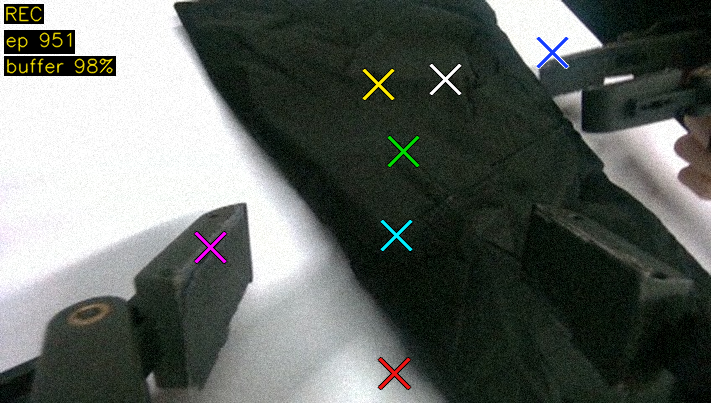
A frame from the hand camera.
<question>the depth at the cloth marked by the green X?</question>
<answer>Roughly 142 millimeters</answer>
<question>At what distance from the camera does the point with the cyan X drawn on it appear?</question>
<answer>Roughly 117 millimeters</answer>
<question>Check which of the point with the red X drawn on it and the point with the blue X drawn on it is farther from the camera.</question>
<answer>The point with the blue X drawn on it</answer>
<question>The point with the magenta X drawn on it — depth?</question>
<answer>Roughly 71 millimeters</answer>
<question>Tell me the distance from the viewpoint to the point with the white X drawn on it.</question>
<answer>Roughly 167 millimeters</answer>
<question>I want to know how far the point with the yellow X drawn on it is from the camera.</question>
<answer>Roughly 158 millimeters</answer>
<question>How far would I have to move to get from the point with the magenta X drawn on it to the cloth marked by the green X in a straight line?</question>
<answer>Roughly 90 millimeters</answer>
